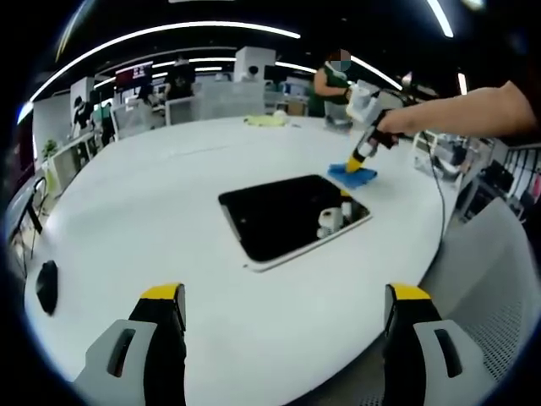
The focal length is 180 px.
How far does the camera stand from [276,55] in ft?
10.826

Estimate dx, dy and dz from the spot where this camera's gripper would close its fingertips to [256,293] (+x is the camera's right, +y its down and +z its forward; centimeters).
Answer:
(-2.1, 3.8, 4.4)

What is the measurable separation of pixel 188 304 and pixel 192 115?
2.042 metres

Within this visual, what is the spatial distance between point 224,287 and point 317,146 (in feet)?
1.831

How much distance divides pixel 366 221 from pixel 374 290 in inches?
5.29

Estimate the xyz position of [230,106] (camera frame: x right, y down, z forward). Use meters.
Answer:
(-0.341, -0.690, 1.065)

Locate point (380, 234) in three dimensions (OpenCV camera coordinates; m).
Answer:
(0.163, 0.044, 0.255)

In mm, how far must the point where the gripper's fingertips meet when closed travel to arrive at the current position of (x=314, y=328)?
76

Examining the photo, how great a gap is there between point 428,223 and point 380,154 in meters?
0.470

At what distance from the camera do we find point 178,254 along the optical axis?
7.61 inches

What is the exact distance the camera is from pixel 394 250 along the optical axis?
0.227 m

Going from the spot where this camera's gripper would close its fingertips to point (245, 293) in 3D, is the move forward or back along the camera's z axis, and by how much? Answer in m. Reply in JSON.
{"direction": "forward", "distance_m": 0.042}

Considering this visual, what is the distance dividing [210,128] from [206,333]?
2.705 ft

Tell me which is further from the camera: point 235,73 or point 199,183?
point 235,73

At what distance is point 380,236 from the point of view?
25.2 cm

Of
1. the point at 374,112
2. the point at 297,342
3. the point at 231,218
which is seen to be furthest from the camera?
the point at 374,112

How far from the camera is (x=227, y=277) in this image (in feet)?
0.590

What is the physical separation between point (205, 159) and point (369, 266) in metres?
0.438

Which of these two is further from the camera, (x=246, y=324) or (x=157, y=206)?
(x=157, y=206)

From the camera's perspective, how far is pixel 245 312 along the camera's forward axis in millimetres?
149

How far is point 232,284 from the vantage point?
0.173m

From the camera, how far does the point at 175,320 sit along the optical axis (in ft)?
0.222

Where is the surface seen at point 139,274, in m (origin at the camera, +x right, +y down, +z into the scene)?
(-0.169, 0.081, 0.156)

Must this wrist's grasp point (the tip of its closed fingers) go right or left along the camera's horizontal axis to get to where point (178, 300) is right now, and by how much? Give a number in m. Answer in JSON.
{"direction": "left", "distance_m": 0.057}

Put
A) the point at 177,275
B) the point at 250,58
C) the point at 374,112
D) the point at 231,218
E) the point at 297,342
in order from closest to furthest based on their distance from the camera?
the point at 297,342, the point at 177,275, the point at 231,218, the point at 374,112, the point at 250,58

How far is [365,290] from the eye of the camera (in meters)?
0.175

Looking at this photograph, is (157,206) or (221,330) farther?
(157,206)
